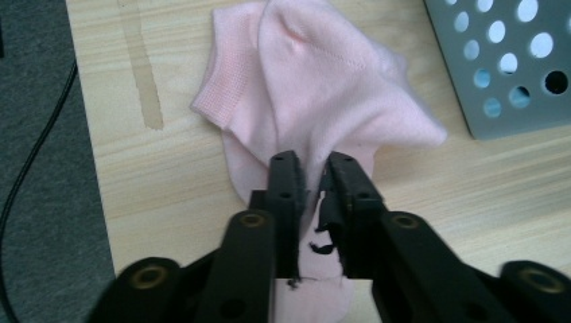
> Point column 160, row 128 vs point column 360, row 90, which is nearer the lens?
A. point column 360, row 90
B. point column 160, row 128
A.
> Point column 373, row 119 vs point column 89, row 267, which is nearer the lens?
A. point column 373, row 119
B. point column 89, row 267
A.
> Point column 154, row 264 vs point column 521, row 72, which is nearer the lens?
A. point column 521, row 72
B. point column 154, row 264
B.
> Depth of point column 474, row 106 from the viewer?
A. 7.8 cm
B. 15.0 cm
B.
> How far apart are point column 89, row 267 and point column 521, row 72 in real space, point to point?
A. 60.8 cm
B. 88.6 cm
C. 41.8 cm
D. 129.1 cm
B.
